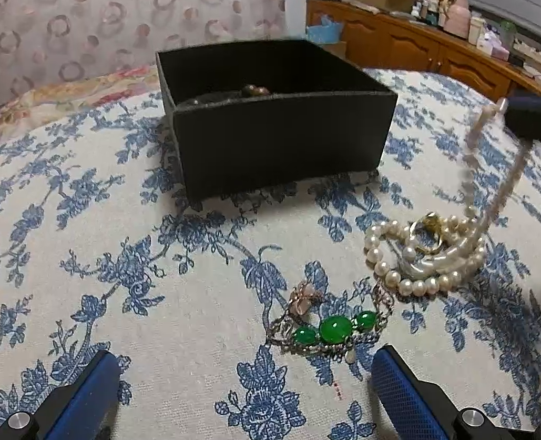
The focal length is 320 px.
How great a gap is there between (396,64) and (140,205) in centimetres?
170.0

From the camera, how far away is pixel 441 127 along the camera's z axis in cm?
27.6

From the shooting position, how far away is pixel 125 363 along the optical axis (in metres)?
0.11

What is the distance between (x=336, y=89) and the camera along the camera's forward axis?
231 mm

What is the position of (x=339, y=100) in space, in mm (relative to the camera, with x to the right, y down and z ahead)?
(37, -64, 162)

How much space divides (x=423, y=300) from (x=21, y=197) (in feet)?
0.85

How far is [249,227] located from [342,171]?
0.07 m

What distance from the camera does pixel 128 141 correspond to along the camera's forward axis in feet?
0.75

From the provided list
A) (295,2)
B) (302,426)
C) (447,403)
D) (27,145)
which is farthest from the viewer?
(295,2)

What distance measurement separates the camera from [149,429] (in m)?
0.09

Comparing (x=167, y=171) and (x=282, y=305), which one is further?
(x=167, y=171)

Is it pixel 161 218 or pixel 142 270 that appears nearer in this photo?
pixel 142 270

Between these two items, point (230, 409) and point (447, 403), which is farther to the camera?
point (230, 409)

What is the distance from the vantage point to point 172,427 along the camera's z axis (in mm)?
95

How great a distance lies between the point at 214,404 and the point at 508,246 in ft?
0.65

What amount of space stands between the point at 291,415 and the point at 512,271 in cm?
15.7

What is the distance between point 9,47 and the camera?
1228 mm

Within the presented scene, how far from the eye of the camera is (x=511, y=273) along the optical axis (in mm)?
154

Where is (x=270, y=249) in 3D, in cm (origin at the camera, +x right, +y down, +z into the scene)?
(0.0, 1.4, 15.7)

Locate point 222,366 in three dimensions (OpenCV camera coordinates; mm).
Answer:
(-18, 56, 114)

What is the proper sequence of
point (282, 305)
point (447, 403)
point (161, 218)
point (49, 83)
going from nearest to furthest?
point (447, 403) → point (282, 305) → point (161, 218) → point (49, 83)

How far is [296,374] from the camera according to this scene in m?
0.11
